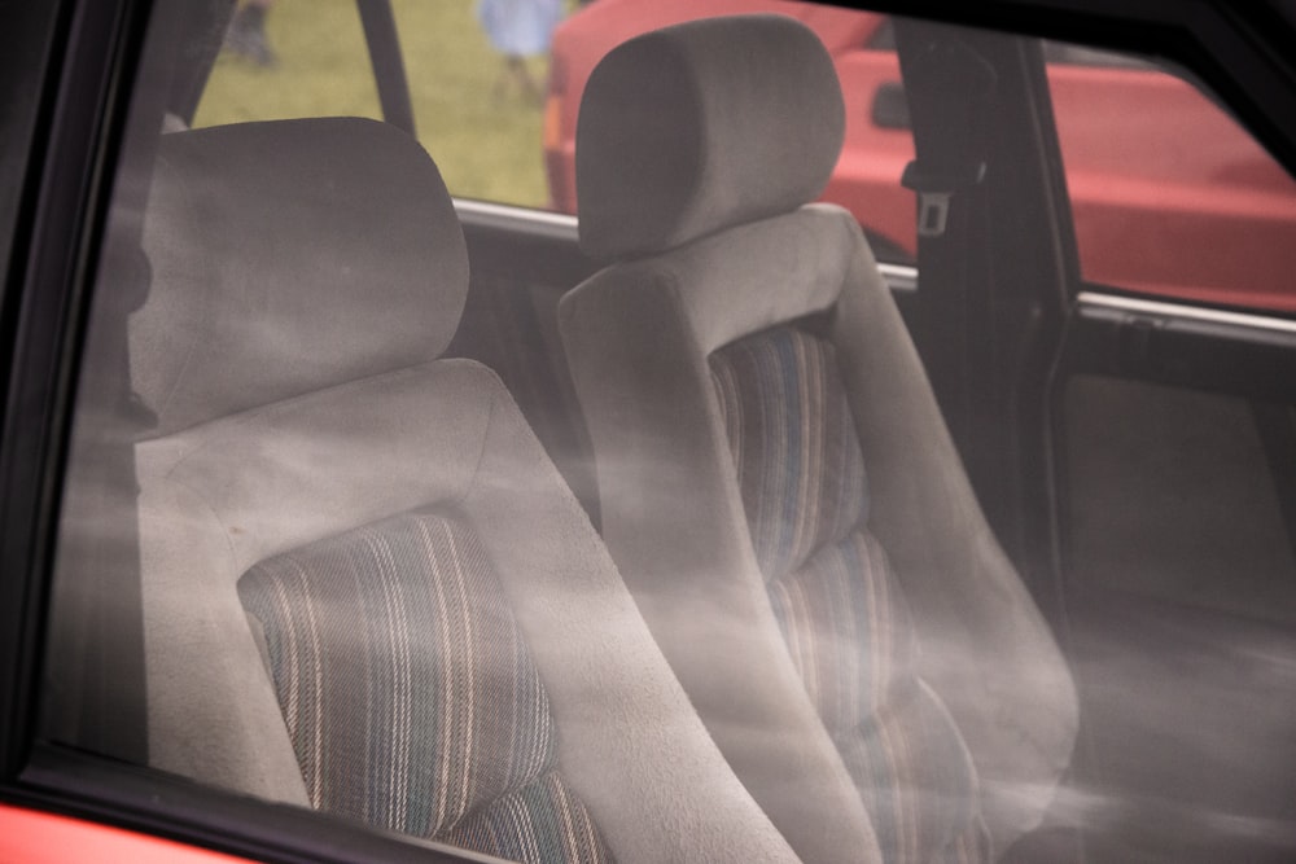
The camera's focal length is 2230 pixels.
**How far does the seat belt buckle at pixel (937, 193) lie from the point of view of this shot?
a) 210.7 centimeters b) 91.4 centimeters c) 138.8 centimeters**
a

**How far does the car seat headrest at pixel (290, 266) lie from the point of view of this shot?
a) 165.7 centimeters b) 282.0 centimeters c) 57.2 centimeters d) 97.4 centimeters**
a

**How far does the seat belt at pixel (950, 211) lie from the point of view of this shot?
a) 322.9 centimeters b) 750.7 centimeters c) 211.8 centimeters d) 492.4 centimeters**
c

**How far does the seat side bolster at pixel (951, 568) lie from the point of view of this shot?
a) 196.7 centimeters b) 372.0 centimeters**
a

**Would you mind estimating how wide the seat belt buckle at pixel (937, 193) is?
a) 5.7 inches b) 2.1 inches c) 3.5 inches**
b

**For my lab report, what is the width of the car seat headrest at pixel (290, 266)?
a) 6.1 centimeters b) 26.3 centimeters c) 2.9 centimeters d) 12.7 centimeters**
b

